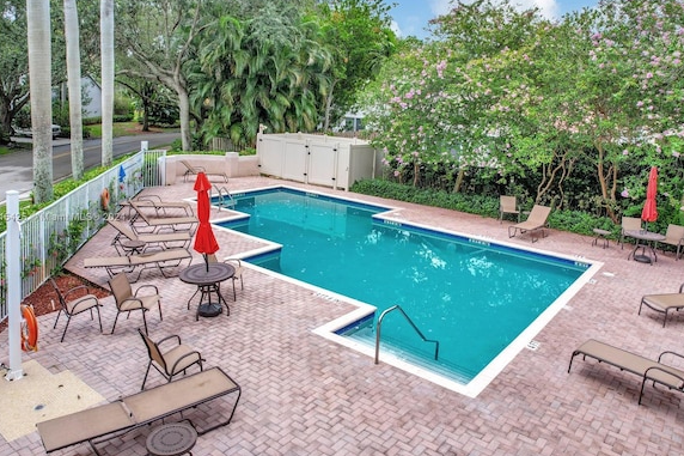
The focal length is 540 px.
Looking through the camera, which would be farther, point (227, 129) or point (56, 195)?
point (227, 129)

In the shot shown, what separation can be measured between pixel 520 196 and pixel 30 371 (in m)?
15.5

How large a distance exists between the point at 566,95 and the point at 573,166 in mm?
2950

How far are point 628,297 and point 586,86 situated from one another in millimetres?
6601

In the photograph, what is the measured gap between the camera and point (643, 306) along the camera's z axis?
406 inches

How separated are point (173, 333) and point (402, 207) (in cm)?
1245

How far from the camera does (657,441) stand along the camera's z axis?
6.01 m

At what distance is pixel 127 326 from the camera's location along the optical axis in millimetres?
8563

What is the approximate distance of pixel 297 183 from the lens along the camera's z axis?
23.7 metres

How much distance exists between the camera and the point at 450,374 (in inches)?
319

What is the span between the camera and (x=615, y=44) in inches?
567

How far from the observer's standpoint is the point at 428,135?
741 inches

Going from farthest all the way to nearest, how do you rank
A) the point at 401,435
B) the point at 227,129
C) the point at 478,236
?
the point at 227,129
the point at 478,236
the point at 401,435

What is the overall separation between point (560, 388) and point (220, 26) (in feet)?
75.3

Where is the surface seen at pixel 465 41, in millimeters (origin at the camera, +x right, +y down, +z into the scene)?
(4854, -7317, 20734)

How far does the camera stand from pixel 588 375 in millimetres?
7535

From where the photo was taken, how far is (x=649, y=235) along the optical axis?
13.6m

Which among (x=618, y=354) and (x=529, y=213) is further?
(x=529, y=213)

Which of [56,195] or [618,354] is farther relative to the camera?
[56,195]

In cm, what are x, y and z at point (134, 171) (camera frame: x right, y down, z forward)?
(-715, -194, 1860)

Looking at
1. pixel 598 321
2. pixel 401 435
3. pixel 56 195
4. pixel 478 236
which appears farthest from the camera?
pixel 478 236

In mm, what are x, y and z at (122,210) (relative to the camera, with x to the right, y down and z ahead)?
(-6576, -542, 16207)

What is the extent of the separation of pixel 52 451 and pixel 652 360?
7.37 m
